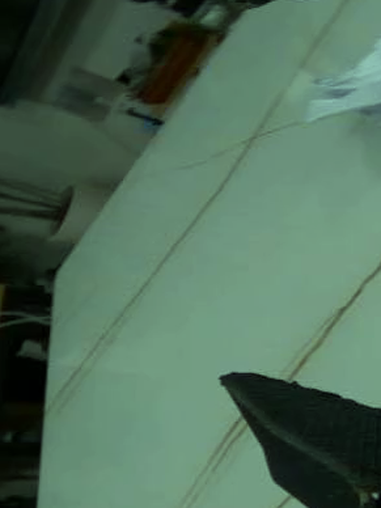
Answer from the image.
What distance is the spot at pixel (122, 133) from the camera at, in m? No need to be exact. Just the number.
2.5
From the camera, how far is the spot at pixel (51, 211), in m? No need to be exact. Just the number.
2.7
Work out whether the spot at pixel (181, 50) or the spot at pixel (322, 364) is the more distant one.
spot at pixel (181, 50)
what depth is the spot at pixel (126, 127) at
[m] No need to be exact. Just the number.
2.5
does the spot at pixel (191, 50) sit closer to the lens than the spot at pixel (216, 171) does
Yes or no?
No
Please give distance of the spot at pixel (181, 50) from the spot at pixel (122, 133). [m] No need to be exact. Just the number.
0.7
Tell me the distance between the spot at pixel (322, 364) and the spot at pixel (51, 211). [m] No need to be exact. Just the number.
2.4
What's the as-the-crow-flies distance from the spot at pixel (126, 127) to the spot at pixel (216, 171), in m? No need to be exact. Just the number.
2.0
